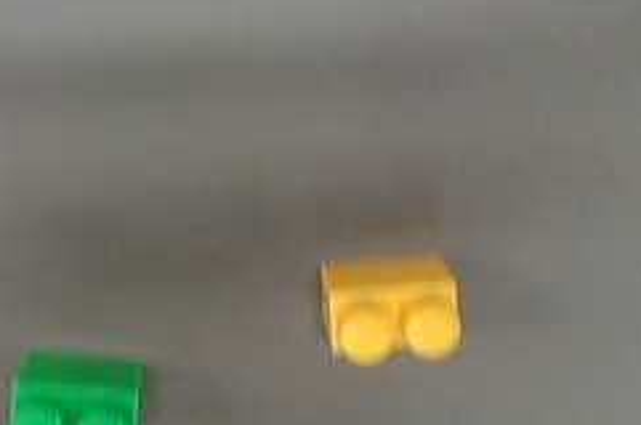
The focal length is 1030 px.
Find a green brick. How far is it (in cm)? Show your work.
Position in the image: (73, 399)
Opposite edges: (11, 402), (138, 412)
Span in the image = sqrt((138 - 11)^2 + (412 - 402)^2) = 127 px
Actual span ≈ 6.3 cm
Depth = focal length * actual span / span in the image = 1030 * 6.3 / 127 = 51.1 cm
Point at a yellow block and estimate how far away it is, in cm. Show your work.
Position in the image: (386, 306)
Opposite edges: (326, 315), (456, 305)
Span in the image = sqrt((456 - 326)^2 + (315 - 305)^2) = 130 px
Actual span ≈ 6.2 cm
Depth = focal length * actual span / span in the image = 1030 * 6.2 / 130 = 49.1 cm
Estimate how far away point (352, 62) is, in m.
0.508
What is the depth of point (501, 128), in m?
0.516
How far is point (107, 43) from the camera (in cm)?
50.6
